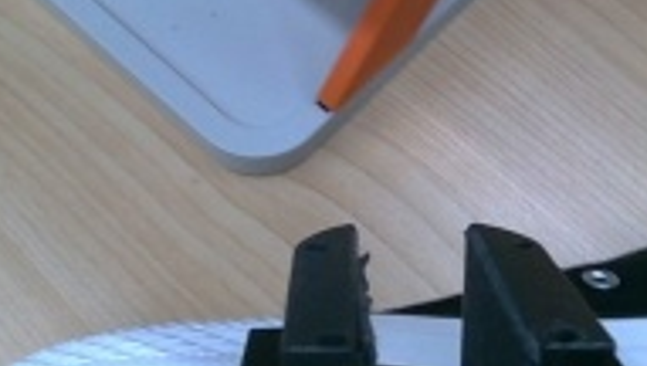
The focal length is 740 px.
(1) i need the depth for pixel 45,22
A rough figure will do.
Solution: 242 mm
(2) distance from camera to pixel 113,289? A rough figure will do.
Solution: 209 mm
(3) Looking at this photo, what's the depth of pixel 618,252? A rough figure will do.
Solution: 217 mm
